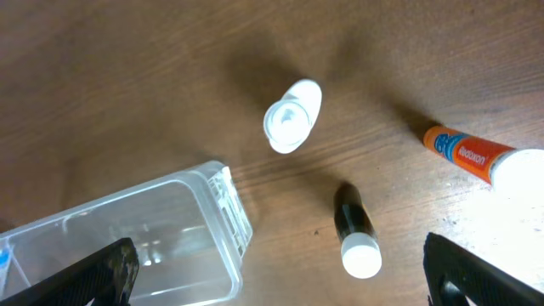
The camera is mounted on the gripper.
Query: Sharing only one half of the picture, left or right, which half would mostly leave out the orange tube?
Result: left
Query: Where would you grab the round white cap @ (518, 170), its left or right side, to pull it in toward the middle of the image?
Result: left
